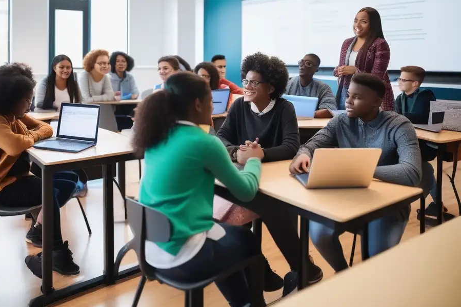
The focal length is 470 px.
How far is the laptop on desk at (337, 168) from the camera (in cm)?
169.2
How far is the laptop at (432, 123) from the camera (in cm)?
341.6
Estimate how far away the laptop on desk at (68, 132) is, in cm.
275.0
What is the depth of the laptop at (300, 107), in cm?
365.8
